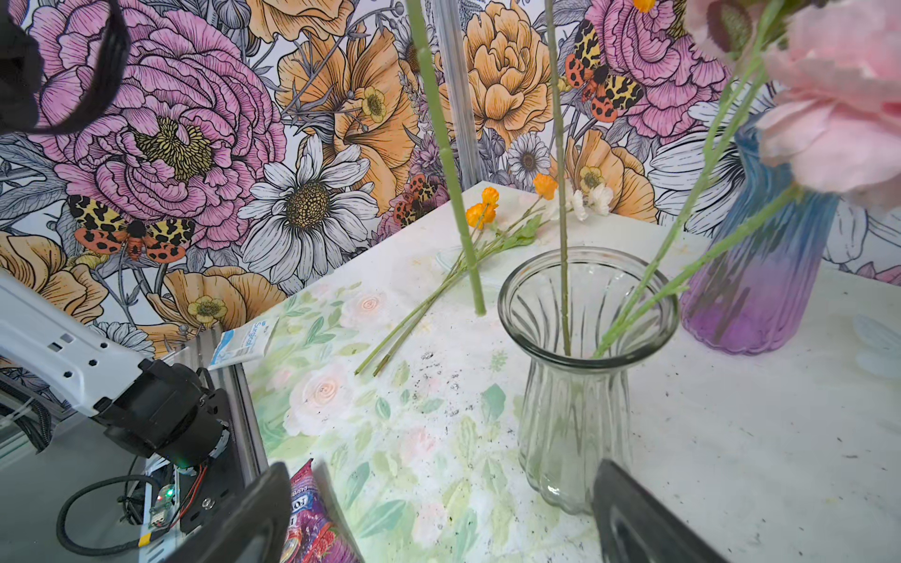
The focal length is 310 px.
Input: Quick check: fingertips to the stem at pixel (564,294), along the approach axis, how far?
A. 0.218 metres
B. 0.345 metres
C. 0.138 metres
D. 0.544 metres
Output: C
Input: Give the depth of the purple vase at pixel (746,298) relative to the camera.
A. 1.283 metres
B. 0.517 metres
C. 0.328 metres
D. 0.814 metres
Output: C
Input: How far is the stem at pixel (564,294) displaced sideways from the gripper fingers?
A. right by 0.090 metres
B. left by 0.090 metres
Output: A
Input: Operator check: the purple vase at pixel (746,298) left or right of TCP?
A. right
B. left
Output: A
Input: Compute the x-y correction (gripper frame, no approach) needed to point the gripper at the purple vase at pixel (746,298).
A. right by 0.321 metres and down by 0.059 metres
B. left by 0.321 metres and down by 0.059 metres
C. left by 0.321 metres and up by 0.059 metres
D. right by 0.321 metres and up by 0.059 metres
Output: A
